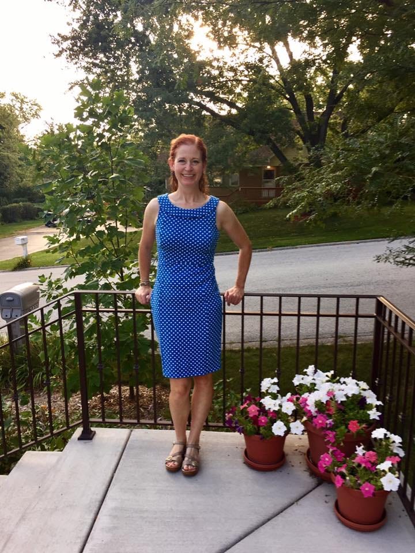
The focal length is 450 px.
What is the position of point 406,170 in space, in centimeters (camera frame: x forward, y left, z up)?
(311, -138, 74)

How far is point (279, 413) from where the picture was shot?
7.95ft

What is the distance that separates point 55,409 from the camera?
4492mm

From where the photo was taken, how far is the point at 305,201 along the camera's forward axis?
12.4 ft

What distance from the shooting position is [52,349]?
12.5ft

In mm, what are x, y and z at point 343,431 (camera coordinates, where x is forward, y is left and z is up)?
(2211, -671, -765)

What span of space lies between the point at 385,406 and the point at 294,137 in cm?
1531

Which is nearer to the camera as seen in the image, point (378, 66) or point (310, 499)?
point (310, 499)

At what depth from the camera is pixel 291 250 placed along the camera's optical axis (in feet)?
41.6

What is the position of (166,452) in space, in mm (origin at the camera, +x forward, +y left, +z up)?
(2639, 243, -1039)

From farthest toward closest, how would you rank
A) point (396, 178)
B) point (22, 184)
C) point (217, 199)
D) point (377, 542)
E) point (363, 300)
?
1. point (22, 184)
2. point (363, 300)
3. point (396, 178)
4. point (217, 199)
5. point (377, 542)

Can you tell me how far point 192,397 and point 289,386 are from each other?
2222 mm

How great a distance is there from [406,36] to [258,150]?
22.2 meters

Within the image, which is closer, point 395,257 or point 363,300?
point 395,257

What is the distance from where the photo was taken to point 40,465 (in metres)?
2.68

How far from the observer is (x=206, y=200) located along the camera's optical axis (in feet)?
7.74

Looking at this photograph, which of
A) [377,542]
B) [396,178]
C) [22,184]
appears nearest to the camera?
[377,542]

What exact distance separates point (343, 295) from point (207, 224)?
0.96m

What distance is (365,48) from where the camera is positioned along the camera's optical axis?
4.16m

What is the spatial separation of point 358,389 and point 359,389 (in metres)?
0.02

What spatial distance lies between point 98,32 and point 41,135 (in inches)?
502

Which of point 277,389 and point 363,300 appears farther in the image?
point 363,300

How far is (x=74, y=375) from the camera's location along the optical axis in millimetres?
3578
